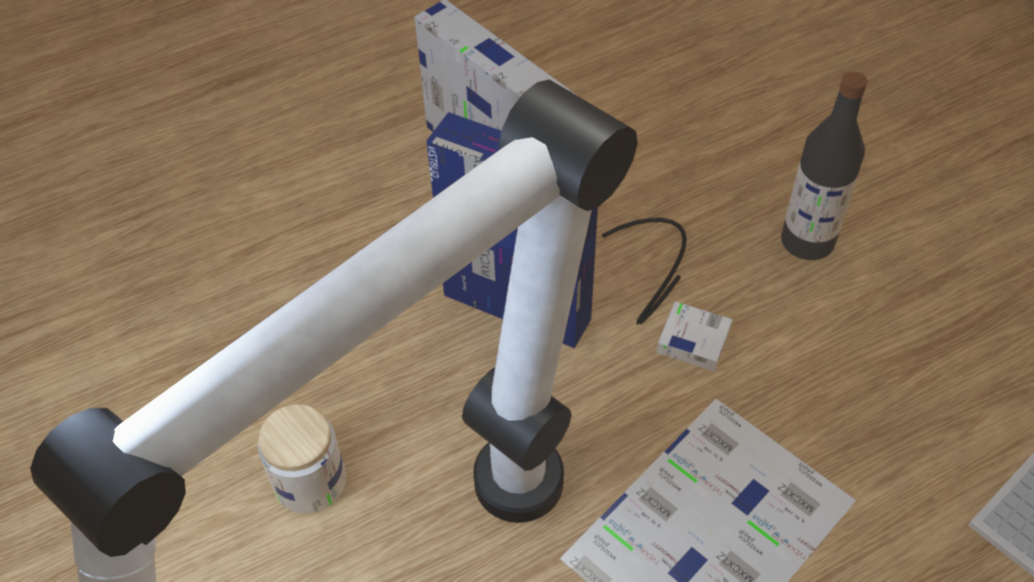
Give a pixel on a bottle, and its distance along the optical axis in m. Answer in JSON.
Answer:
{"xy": [826, 176], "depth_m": 1.459}

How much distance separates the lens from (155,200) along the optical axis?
168.1 centimetres

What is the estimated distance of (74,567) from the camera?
1337 mm

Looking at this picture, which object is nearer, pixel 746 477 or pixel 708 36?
pixel 746 477

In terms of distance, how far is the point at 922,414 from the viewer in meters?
1.442

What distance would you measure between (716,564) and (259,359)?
651 millimetres

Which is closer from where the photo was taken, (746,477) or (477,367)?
(746,477)

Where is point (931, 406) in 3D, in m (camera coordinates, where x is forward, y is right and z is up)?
(1.448, 0.524, -0.147)

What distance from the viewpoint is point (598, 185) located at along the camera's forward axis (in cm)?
99.3

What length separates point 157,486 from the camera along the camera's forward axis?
0.902 m

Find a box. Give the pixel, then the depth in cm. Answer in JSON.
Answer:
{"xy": [694, 336], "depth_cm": 148.9}

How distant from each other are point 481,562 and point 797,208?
63.0cm

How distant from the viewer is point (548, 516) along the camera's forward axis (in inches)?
53.81

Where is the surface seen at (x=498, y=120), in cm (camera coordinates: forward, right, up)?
(157.1, -2.5, 23.5)

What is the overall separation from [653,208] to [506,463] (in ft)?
1.713

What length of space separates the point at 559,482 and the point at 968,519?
48.7cm

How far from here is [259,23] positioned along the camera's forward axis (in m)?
1.915

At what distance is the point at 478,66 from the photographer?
153.0cm

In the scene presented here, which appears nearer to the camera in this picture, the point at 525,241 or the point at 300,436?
the point at 525,241
